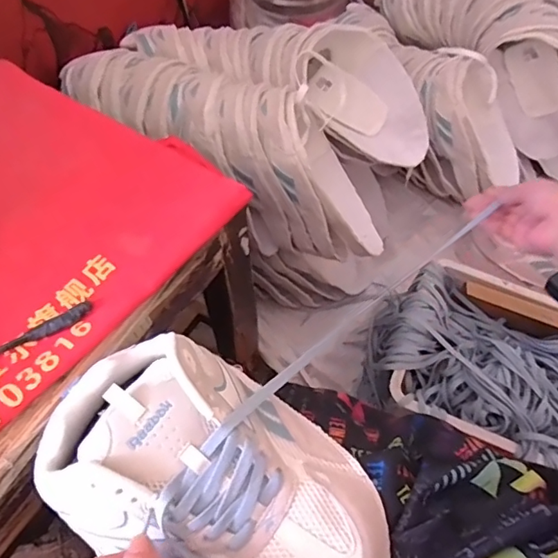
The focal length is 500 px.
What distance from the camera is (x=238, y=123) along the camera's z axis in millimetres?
600

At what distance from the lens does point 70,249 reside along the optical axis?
0.401 meters

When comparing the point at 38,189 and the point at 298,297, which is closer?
the point at 38,189

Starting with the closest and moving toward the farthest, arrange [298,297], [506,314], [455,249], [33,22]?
1. [33,22]
2. [506,314]
3. [298,297]
4. [455,249]

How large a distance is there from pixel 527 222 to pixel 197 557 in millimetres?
457

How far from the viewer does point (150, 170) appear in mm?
428

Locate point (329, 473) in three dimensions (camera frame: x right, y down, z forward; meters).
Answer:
(0.033, 0.128, 0.332)

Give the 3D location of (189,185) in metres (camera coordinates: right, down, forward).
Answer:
(-0.074, -0.078, 0.419)

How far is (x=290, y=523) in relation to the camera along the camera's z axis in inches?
12.03

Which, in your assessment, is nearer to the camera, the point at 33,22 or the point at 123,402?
the point at 123,402

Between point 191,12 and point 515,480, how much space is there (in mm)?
870

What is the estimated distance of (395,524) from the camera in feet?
1.081

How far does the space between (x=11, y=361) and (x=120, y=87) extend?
0.396 meters

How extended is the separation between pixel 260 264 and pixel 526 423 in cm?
41.6

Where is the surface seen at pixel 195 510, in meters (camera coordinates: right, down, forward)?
(-0.050, 0.138, 0.301)

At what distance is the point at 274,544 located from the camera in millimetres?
302

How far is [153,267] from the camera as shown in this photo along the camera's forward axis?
38.8 cm

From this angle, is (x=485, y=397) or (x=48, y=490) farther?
(x=485, y=397)

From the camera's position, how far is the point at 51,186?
1.402 ft

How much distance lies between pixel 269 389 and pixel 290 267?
396 millimetres

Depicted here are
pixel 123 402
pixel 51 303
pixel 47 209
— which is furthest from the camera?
pixel 47 209

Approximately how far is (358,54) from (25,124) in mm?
486

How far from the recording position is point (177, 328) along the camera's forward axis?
68.8 centimetres
